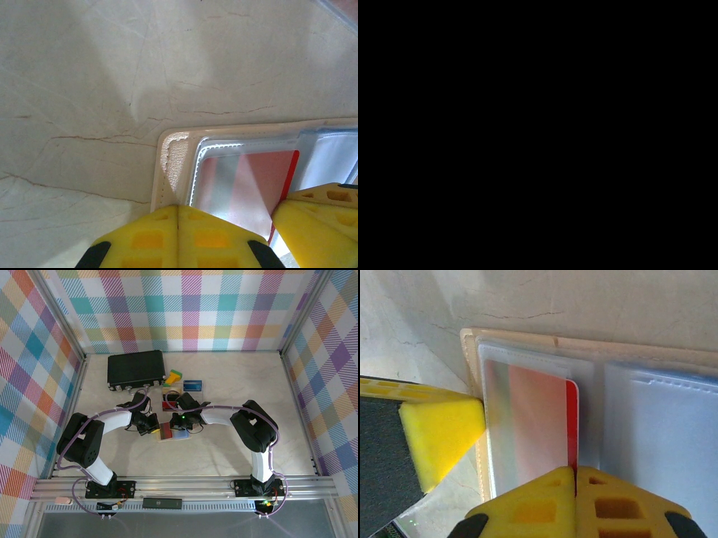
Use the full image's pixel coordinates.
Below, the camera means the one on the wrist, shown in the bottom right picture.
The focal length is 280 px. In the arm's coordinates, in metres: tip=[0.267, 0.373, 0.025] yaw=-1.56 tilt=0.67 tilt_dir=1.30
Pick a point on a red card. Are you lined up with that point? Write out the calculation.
Red card: pixel (535, 418)
Going straight down, the gripper lands at: (592, 468)
Offset right in the image ~ -0.027 m
Offset up in the image ~ 0.013 m
Image right, in the arm's axes = (cos(yaw), sin(yaw)) = (cos(-1.56), sin(-1.56)) = (0.011, -1.000)
Image up, in the arm's axes = (-sin(yaw), cos(yaw)) = (1.000, 0.011)
Move = offset right * image right + offset up * image up = -0.027 * (0.011, -1.000) + 0.013 * (1.000, 0.011) = (0.013, 0.027) m
New position = tip + move = (0.267, 0.373) + (0.013, 0.027) = (0.280, 0.400) m
Distance to move = sqrt(0.013**2 + 0.027**2) = 0.030 m
Lined up (within 0.02 m)? 0.030 >= 0.02, so no
